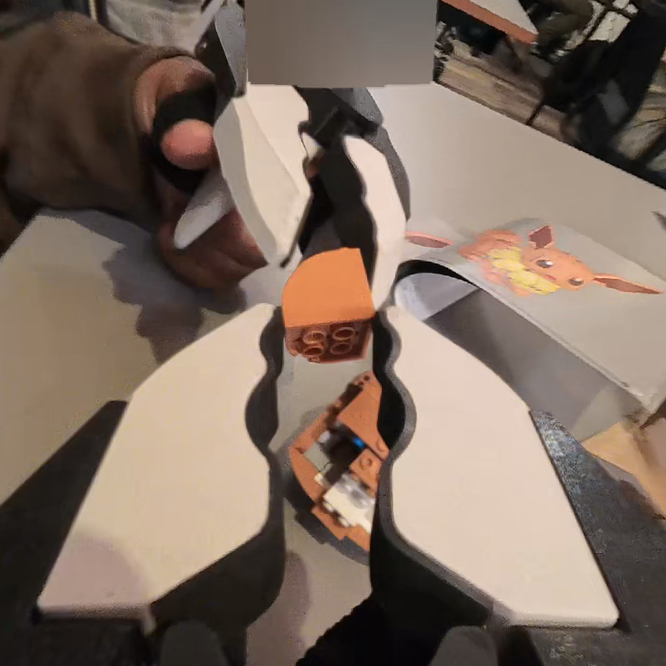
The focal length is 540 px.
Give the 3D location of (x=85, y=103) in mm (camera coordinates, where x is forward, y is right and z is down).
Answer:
(255, -116, -106)

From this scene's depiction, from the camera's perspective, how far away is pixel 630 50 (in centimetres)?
218.7

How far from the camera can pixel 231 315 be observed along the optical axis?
11.26 inches

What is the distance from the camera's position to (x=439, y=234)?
1.366ft

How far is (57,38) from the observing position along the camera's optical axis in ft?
0.866

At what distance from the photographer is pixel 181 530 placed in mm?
71

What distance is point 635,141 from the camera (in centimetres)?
209.3

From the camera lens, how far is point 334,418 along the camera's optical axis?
0.224 metres

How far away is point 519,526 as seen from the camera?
73 mm

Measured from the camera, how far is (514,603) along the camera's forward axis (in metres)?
0.063
